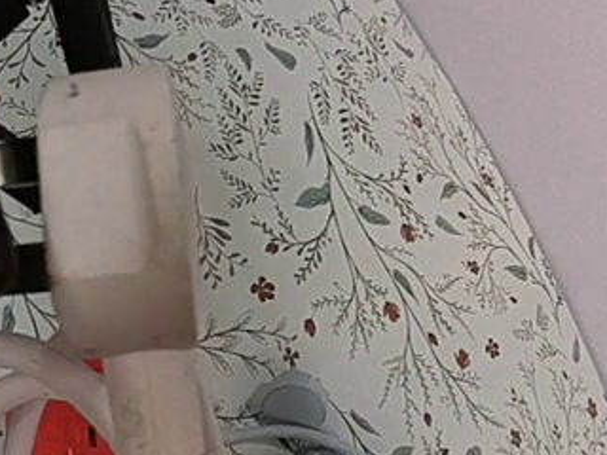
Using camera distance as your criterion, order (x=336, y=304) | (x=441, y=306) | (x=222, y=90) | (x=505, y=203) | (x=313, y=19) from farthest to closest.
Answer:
(x=505, y=203) > (x=313, y=19) > (x=441, y=306) > (x=222, y=90) > (x=336, y=304)

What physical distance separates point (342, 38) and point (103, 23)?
478 millimetres

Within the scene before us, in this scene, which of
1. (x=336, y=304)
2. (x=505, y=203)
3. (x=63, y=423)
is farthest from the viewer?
(x=505, y=203)

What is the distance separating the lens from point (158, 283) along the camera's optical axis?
0.07m

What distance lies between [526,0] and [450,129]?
14.4cm

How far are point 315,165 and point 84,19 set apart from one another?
36.1cm

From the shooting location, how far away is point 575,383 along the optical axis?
55.0 cm

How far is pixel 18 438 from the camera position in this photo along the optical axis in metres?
0.15

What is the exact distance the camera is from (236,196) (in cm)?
42.3

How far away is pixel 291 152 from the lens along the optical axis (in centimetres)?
47.0

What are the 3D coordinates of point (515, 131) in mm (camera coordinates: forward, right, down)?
(608, 209, -90)

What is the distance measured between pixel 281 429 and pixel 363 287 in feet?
0.45

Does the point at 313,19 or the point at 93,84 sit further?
the point at 313,19

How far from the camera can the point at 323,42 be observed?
555mm

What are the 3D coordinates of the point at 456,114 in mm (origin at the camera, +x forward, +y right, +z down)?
(625, 153, -109)

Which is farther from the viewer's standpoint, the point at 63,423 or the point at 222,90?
the point at 222,90

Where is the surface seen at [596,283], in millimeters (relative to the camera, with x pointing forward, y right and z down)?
(572, 279, 55)

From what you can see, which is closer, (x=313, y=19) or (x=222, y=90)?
(x=222, y=90)

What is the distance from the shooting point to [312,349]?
0.40 meters

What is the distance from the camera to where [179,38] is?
45.8cm

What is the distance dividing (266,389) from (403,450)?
0.361 feet

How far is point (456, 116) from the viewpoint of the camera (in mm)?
622
